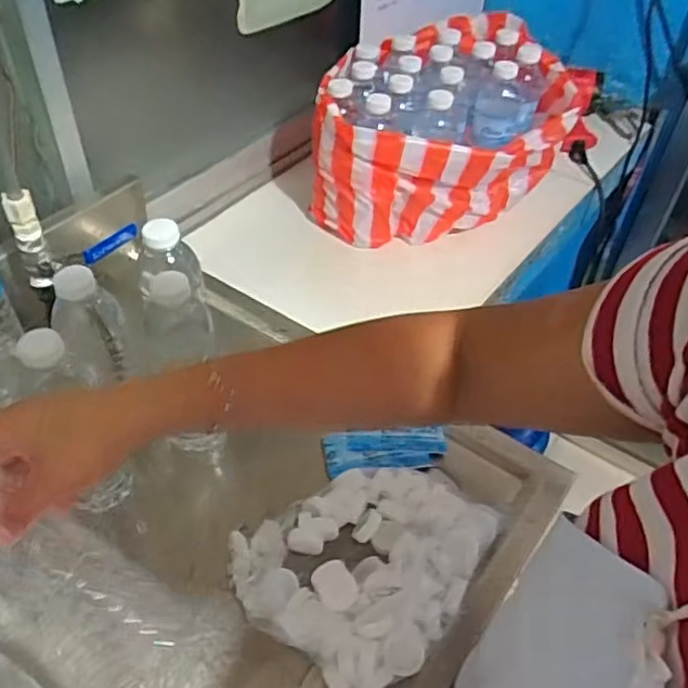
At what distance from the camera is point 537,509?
2.007 ft

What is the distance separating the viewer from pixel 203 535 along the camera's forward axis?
0.57 metres

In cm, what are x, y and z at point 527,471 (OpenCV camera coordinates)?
(17.8, 12.6, 64.0)

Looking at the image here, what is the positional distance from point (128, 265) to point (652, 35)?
3.232 ft

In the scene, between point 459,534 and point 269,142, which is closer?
point 459,534

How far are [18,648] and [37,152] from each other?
558 millimetres

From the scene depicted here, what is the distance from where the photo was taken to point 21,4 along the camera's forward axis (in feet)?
2.15

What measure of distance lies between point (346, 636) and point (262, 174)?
77.4 cm

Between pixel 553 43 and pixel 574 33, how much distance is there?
0.05 metres

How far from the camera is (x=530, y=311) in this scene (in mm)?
410

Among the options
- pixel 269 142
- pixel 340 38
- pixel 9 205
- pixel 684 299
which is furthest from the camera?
pixel 340 38

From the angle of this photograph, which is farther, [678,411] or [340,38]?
[340,38]

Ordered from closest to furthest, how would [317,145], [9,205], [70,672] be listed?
[70,672] → [9,205] → [317,145]

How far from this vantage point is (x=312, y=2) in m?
0.98

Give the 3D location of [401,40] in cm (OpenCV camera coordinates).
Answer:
(7.9, -42.8, 95.5)

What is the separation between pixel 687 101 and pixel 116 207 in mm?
977

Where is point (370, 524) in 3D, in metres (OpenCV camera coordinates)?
(0.023, 0.164, 0.579)

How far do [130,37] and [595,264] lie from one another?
100.1 centimetres

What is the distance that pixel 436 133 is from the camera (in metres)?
0.88

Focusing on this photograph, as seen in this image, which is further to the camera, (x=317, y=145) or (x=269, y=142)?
(x=269, y=142)

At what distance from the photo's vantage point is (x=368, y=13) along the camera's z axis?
1104 millimetres

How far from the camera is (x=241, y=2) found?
2.938 feet

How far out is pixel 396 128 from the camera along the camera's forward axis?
0.86 meters
